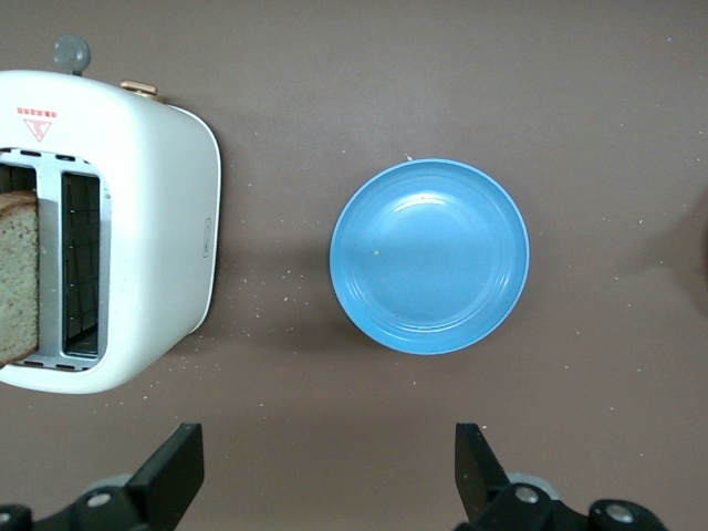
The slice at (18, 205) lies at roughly 26.8 centimeters from the camera.
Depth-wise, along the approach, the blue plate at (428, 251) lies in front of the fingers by 28.6 centimeters.
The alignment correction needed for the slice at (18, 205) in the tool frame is 20.4 centimeters left and 9.4 centimeters up.
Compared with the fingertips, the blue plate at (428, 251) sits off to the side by 8.3 centimeters right.
